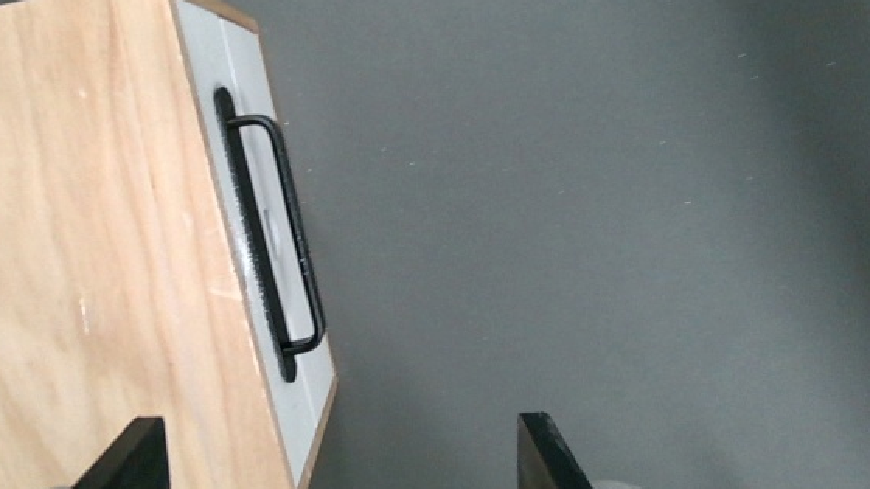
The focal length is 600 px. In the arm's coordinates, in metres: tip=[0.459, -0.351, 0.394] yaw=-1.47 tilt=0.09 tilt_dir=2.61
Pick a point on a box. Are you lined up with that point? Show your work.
Box: pixel (52, 267)
Spot straight below the gripper: (395, 223)
Gap right in the image: about -0.202 m
Gap up in the image: about 0.009 m, ignoring height (the point only appears below the landing spot because of the viewpoint)
Image right, in the arm's axes = (cos(yaw), sin(yaw)) = (cos(-1.47), sin(-1.47)) = (0.101, -0.995)
Image up, in the arm's axes = (-sin(yaw), cos(yaw)) = (0.995, 0.101)
Move = gap right * image right + gap up * image up = -0.202 * (0.101, -0.995) + 0.009 * (0.995, 0.101) = (-0.011, 0.202) m
Target = tip + move = (0.459, -0.351) + (-0.011, 0.202) = (0.448, -0.149) m
Length of the move = sqrt((-0.011)^2 + 0.202^2) = 0.202 m
Lined up (within 0.02 m)? 0.202 >= 0.02, so no
